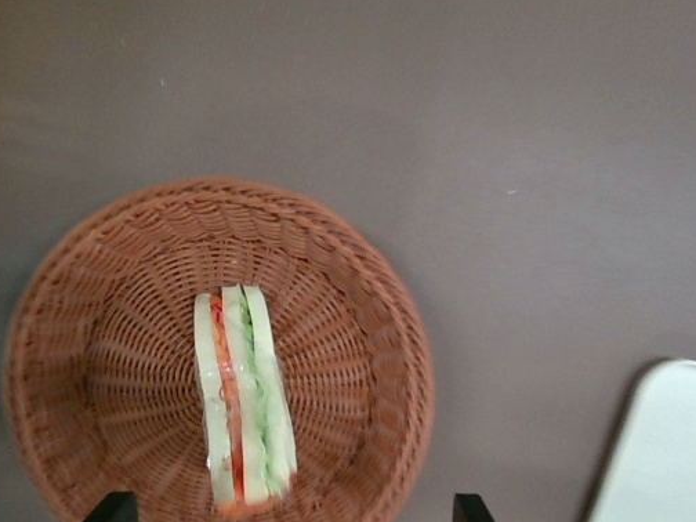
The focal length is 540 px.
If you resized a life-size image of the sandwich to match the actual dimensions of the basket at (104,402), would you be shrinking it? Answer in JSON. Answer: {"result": "no"}
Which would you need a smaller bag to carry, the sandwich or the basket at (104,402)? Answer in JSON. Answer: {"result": "the sandwich"}
